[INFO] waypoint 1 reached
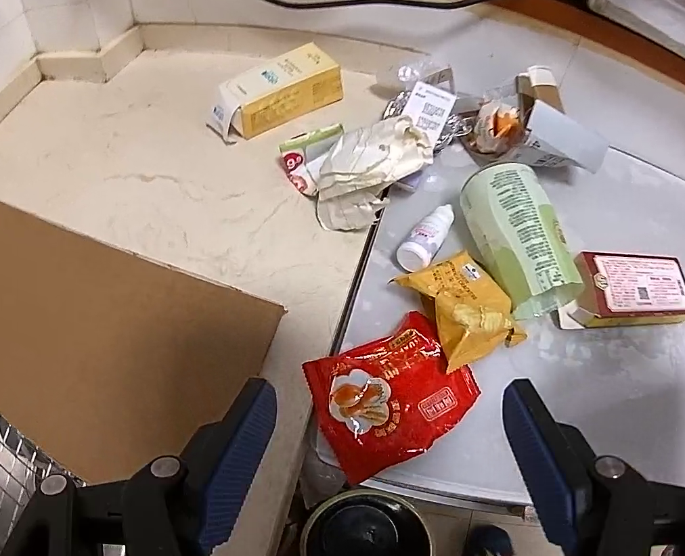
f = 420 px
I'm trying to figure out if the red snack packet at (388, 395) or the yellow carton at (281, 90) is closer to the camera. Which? the red snack packet
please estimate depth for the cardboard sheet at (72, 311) around 27.8 centimetres
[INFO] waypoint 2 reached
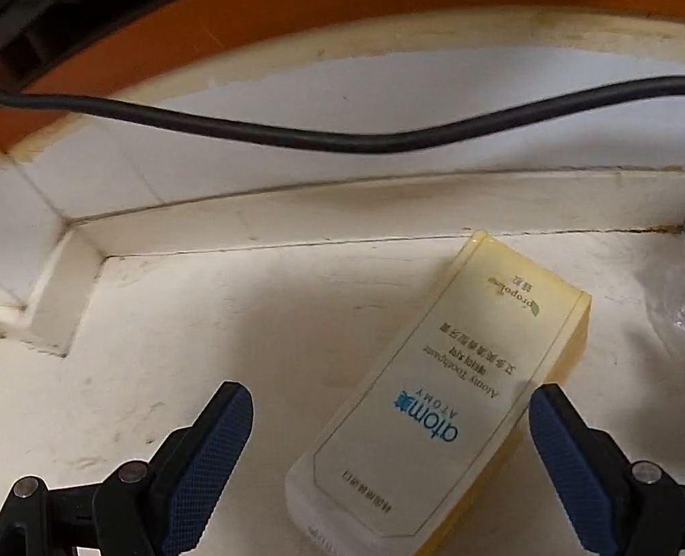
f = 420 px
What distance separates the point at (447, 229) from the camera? around 21.3 centimetres
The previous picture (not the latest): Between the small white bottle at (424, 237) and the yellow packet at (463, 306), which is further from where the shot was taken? the small white bottle
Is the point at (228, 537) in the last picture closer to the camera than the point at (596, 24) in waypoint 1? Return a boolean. true
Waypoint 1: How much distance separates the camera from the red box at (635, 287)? around 27.9 centimetres
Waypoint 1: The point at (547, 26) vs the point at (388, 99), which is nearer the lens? the point at (547, 26)
